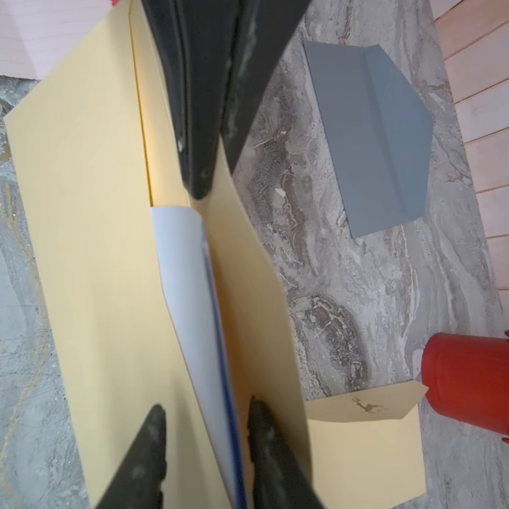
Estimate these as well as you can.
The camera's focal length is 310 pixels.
How far does the arm still need to advance before the fingertips are even with the envelope at <84, 213>?
3.2 inches from the fingertips.
Which side of the fingers is the envelope at <84, 213> on, and how far over?
2.5 inches left, more or less.
